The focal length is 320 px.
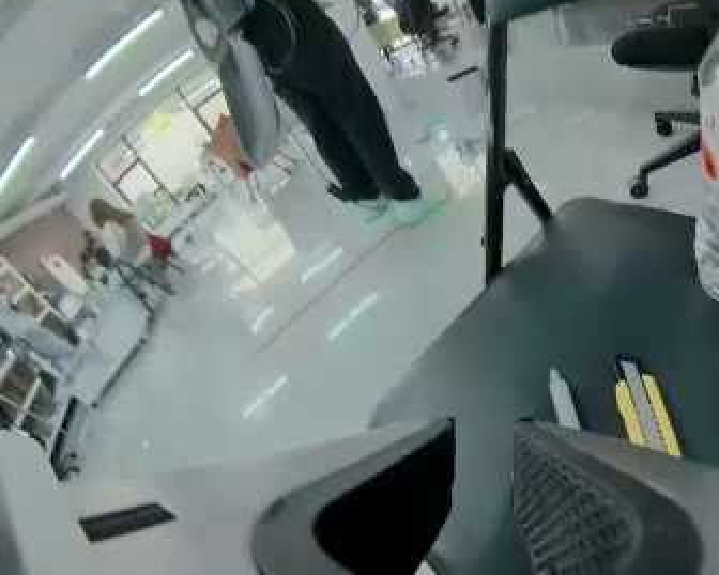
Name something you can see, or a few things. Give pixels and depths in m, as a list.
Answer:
- yellow utility knife [649,405]: 0.151 m

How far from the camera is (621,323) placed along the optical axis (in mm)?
197

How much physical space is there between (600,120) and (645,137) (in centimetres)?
30.8

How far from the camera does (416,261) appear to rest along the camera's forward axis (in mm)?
1244

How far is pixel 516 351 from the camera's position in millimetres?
252

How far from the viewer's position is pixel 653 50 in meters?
0.375

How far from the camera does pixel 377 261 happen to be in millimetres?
1404

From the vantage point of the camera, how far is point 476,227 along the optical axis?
1.159 m

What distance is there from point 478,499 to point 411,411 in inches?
3.95

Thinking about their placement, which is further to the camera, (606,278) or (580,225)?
(580,225)

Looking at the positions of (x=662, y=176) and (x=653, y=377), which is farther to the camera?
(x=662, y=176)

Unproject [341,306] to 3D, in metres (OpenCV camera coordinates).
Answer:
(-0.074, 0.078, 1.354)

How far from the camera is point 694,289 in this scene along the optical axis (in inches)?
6.42

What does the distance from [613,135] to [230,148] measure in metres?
3.517

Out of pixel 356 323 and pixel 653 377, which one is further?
pixel 356 323

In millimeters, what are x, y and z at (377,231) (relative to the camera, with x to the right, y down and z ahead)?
(81, -266, 1563)

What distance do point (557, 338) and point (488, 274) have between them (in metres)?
0.130

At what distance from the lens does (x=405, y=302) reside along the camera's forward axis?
113.4cm
